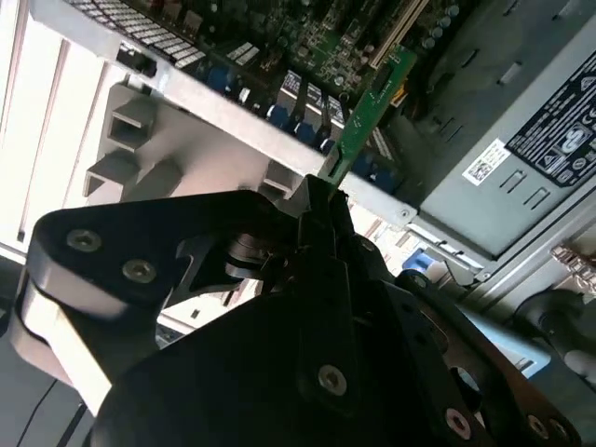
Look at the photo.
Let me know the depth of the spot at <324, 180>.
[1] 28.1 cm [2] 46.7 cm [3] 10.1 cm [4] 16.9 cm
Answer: [4]
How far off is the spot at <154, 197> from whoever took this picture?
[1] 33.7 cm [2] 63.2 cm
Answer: [1]
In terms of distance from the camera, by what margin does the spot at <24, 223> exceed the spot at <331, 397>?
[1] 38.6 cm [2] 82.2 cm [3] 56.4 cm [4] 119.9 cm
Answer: [1]
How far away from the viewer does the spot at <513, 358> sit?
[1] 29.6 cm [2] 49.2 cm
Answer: [2]
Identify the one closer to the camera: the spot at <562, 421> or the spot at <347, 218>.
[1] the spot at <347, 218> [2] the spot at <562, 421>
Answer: [2]
